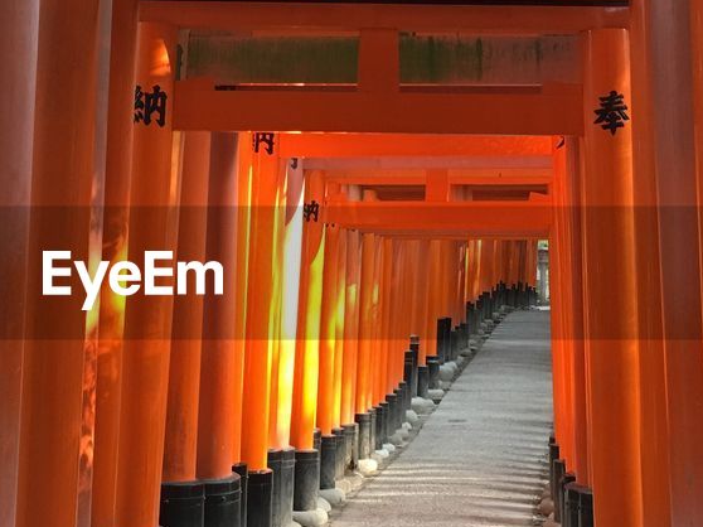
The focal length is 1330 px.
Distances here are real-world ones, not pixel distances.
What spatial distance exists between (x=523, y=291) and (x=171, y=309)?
49.7 meters

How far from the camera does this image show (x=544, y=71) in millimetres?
9554

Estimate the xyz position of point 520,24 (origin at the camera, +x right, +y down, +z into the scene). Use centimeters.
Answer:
(94, -133, 754)

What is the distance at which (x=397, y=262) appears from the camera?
939 inches

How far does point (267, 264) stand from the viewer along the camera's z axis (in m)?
11.5

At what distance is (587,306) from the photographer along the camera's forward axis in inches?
293

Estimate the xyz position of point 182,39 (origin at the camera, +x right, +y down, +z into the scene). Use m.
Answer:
(-1.18, -1.55, 9.19)

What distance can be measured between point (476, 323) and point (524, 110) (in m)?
34.8

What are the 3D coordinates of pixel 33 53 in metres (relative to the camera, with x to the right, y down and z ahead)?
(-0.91, -0.60, 3.78)

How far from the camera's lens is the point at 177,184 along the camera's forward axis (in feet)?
27.7

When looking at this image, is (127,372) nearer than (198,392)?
Yes

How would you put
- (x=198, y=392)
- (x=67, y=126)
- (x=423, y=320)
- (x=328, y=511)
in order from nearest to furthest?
(x=67, y=126)
(x=198, y=392)
(x=328, y=511)
(x=423, y=320)

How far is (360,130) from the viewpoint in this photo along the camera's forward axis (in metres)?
7.41

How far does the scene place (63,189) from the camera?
14.2 feet

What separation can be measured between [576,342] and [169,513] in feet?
12.8

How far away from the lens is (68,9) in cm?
437

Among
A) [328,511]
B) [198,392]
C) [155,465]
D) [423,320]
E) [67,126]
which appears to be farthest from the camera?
[423,320]

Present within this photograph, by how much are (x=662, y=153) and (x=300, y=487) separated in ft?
26.9

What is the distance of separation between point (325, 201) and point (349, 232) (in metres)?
2.75

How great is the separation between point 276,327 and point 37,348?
775 cm

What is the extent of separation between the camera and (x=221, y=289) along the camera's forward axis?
9711 mm

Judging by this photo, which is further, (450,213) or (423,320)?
(423,320)
